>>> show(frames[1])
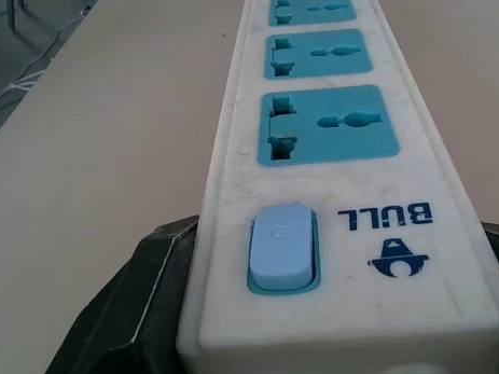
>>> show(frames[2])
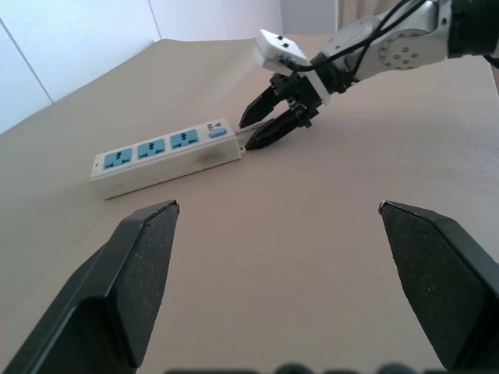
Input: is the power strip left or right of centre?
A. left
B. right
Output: A
